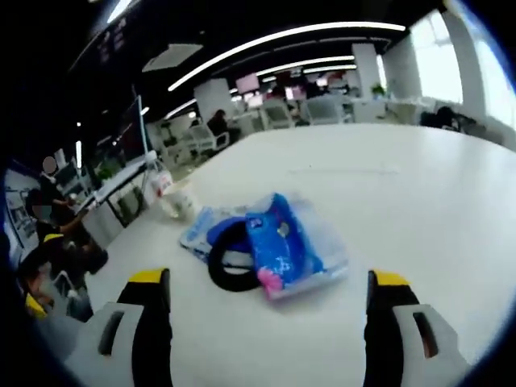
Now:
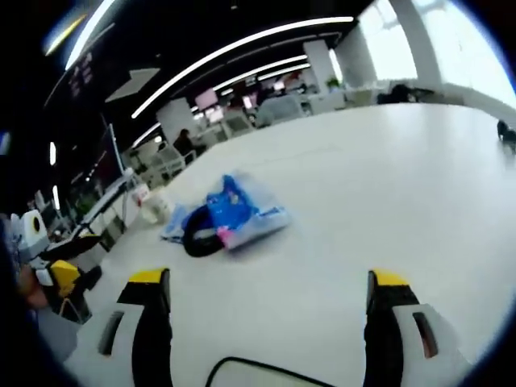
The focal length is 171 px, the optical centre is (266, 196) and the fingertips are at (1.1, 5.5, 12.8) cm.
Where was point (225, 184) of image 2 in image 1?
[273, 204]
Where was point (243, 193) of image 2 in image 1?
[300, 229]
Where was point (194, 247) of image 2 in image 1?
[220, 273]
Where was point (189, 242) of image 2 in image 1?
[215, 264]
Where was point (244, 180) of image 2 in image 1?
[300, 207]
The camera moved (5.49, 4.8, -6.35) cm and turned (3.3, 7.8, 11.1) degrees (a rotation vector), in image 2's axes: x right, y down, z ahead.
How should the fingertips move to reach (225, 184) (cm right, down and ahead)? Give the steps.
Same point in image 1: (273, 204)
Lens distortion: small
With the camera's turn undone = (273, 204) rotated by (-3.3, -7.8, -11.1) degrees = (252, 215)
Parallax in y = 215 - 184 = 31 px
Pixels from centre = 215 - 196 = 19 px
Depth = (focal length * move down - pixels from centre * move ahead) / parallax = (171 * 4.8 - 19 * (-6.35)) / 31 = (820.8 - (-120.65)) / 31 = 941.45 / 31 = 30.4 cm
Right of the camera = (x - centre x) * depth / focal length = (225 - 266) * 30.4 / 171 = -7.3 cm
Down from the camera = (y - centre y) * depth / focal length = (184 - 196) * 30.4 / 171 = -2.1 cm
Offset = (right, down, depth) - fingertips = (-7.3, -2.1, 30.4) - (1.1, 5.5, 12.8) = (-8.4, -7.6, 17.6) cm
Between the fingers? no
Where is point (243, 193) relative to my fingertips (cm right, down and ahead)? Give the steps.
Same point in image 1: (300, 229)
Lens distortion: small
With the camera's turn undone = (300, 229) rotated by (-3.3, -7.8, -11.1) degrees = (283, 234)
Parallax in y = 234 - 193 = 41 px
Pixels from centre = 234 - 196 = 38 px
Depth = (focal length * move down - pixels from centre * move ahead) / parallax = (171 * 4.8 - 38 * (-6.35)) / 41 = (820.8 - (-241.3)) / 41 = 1062.1 / 41 = 25.9 cm
Right of the camera = (x - centre x) * depth / focal length = (243 - 266) * 25.9 / 171 = -3.5 cm
Down from the camera = (y - centre y) * depth / focal length = (193 - 196) * 25.9 / 171 = -0.5 cm
Offset = (right, down, depth) - fingertips = (-3.5, -0.5, 25.9) - (1.1, 5.5, 12.8) = (-4.6, -6.0, 13.1) cm
Between the fingers? no
